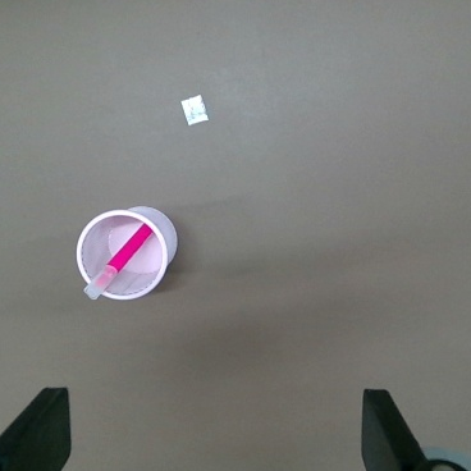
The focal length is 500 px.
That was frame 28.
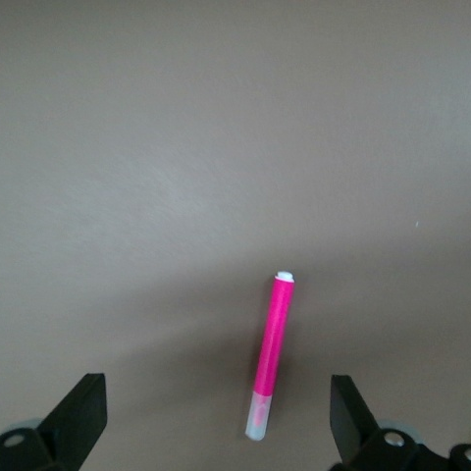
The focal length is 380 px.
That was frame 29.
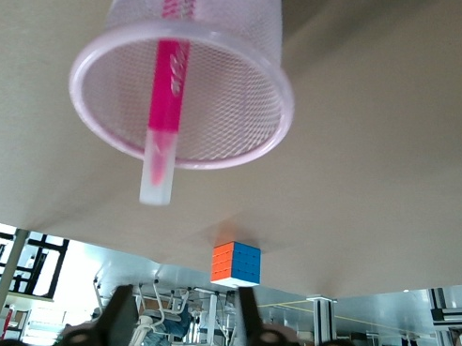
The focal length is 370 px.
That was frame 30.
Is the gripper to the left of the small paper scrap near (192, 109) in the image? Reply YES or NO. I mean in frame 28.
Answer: NO
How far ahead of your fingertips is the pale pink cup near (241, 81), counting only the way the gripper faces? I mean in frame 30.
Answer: Roughly 1.3 in ahead of the tips.
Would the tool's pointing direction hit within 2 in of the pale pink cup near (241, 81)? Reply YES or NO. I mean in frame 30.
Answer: NO
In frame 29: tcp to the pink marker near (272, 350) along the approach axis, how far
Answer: Something like 5.1 in.
